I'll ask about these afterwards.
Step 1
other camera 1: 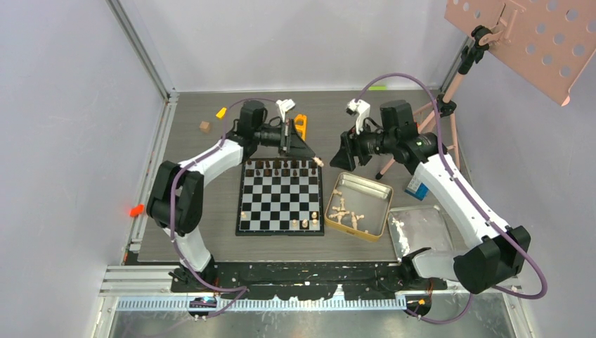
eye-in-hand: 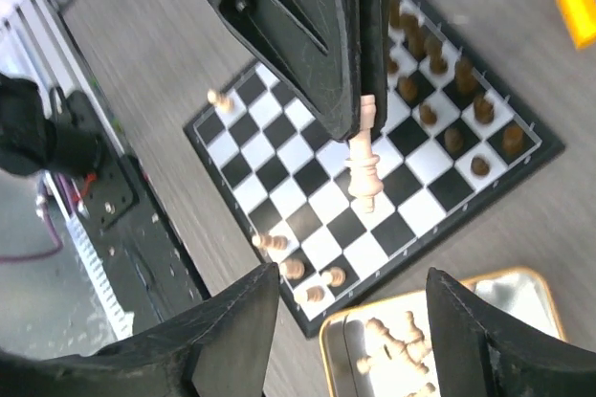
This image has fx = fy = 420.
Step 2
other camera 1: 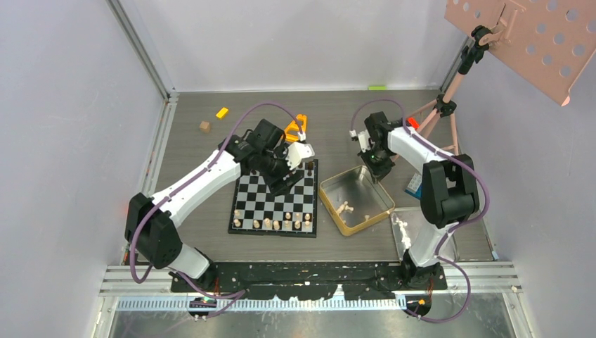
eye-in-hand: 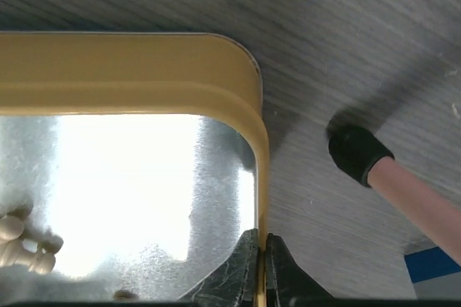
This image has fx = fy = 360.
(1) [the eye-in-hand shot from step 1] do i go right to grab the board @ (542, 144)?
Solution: Yes.
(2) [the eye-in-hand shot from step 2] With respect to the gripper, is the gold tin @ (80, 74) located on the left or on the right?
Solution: Left.
